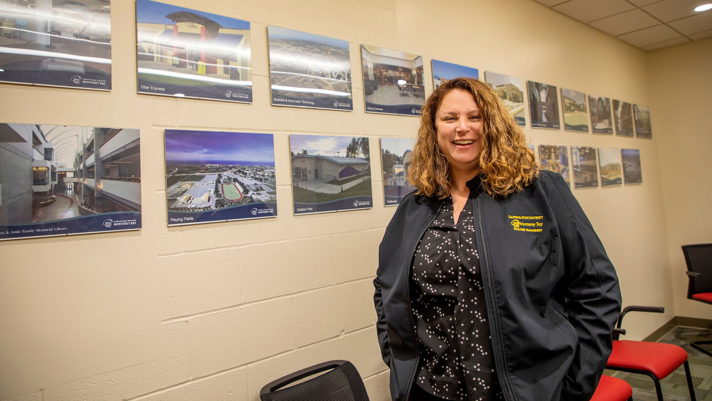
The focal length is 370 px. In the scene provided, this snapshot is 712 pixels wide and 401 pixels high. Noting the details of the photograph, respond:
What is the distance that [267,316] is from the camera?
1632 millimetres

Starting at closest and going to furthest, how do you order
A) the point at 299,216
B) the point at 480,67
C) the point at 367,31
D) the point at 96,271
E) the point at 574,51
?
the point at 96,271 → the point at 299,216 → the point at 367,31 → the point at 480,67 → the point at 574,51

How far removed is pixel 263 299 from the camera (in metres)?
1.63

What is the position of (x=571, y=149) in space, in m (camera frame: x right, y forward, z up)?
(1.94, 3.32, 0.45)

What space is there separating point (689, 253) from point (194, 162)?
4.42 meters

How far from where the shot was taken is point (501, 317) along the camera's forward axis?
103 centimetres

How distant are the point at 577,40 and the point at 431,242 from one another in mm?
3405

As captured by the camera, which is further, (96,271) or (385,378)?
(385,378)

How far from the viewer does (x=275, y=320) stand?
1650mm

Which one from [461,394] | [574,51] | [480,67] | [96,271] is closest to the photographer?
[461,394]

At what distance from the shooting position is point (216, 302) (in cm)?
151

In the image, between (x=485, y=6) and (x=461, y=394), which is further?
(x=485, y=6)

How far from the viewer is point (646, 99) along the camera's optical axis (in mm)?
4359

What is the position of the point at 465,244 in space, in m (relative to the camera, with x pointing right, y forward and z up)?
(0.34, 1.14, -0.14)

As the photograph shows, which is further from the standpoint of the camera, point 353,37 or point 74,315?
point 353,37

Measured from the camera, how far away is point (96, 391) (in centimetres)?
127

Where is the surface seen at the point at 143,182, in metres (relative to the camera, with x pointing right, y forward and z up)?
(-0.81, 1.40, 0.07)

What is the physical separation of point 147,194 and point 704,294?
4.54 m

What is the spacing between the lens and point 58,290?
1.23m

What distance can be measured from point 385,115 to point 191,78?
1.03 metres

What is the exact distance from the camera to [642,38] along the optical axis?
13.1ft

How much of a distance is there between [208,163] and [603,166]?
3.66 meters

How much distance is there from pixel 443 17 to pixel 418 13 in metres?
0.24
